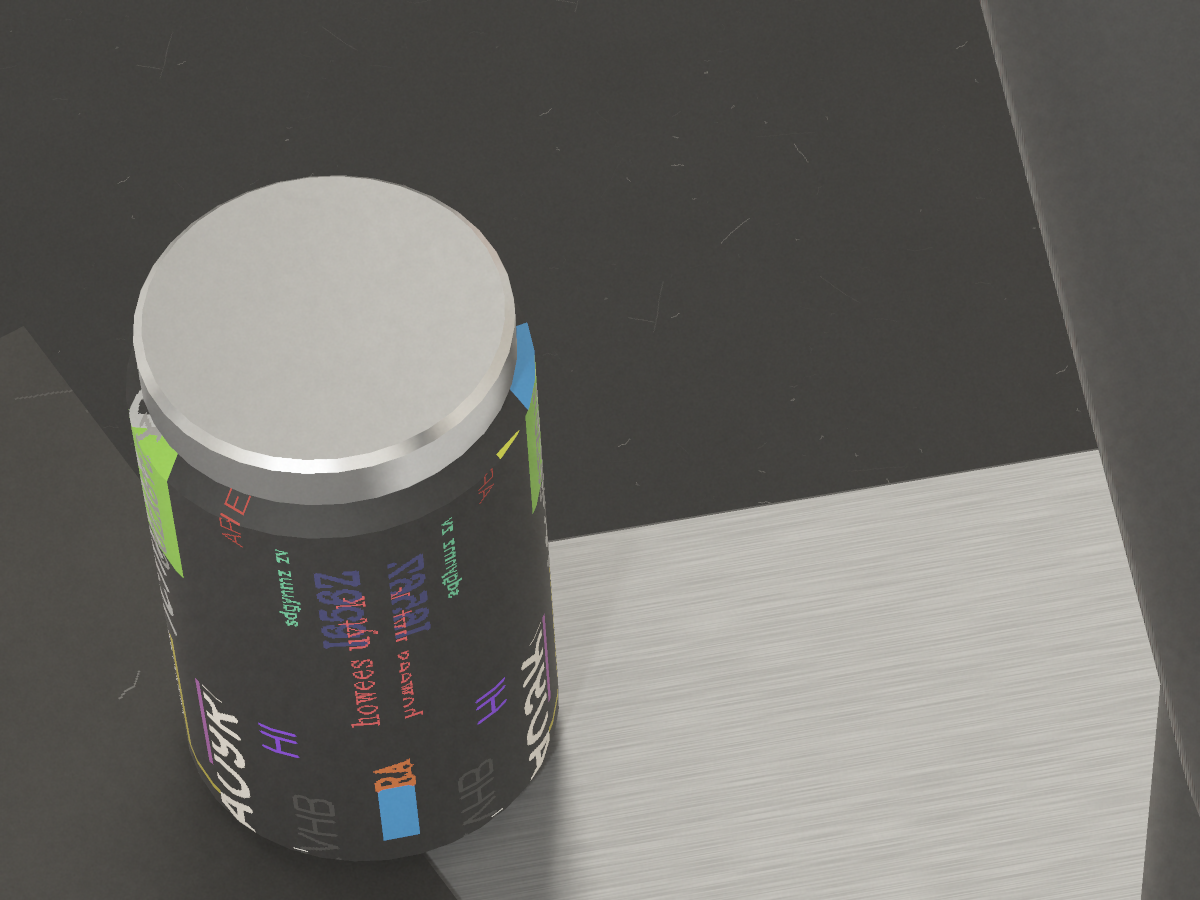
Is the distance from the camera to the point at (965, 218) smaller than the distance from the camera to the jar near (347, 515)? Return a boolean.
False
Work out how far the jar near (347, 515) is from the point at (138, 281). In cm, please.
144.6 cm.
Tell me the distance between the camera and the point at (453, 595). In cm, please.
106.6 cm.
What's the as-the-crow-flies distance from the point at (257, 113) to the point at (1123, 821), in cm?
144.3 cm.
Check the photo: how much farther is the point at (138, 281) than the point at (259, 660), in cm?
138.9 cm.
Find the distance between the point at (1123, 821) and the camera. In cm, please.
114.5 cm.
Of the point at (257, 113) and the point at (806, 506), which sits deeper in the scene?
The point at (257, 113).
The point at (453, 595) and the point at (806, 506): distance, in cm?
16.1 cm.
